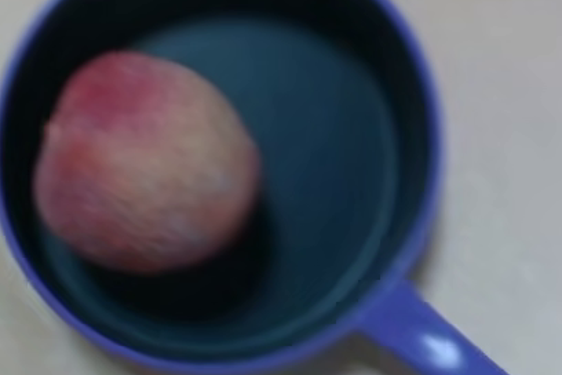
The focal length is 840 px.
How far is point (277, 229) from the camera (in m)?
0.302
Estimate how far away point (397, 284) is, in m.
0.275
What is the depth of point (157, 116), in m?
0.244
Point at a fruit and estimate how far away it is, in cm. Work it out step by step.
Location: (143, 159)
Endpoints: (49, 121), (246, 215)
Span in the image = √((246 − 49)² + (215 − 121)²) = 218 px
Actual span ≈ 6.8 cm
Depth = focal length × actual span / span in the image = 840 × 6.8 / 218 = 26.2 cm
